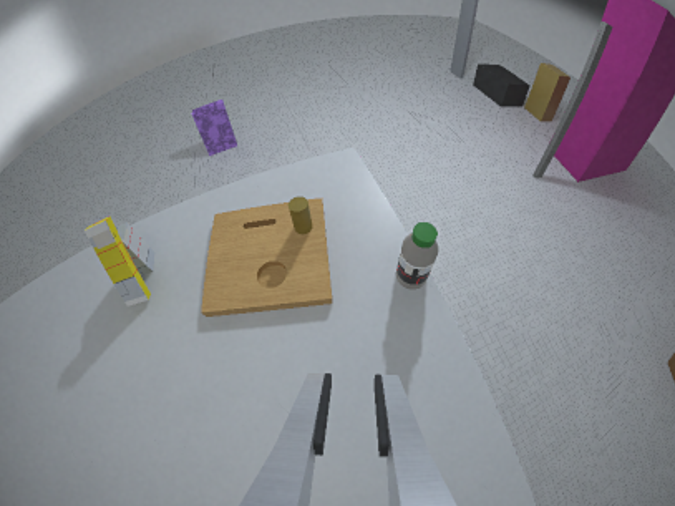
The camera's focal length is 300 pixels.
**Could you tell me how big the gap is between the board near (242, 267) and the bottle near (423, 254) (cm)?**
9.6

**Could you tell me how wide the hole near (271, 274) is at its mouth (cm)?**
4.5

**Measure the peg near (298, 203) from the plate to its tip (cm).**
5.5

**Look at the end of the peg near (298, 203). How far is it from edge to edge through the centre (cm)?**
2.9

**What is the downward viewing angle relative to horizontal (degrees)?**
57

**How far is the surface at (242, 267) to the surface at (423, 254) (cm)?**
26.2

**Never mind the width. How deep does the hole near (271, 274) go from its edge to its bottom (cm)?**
1.2

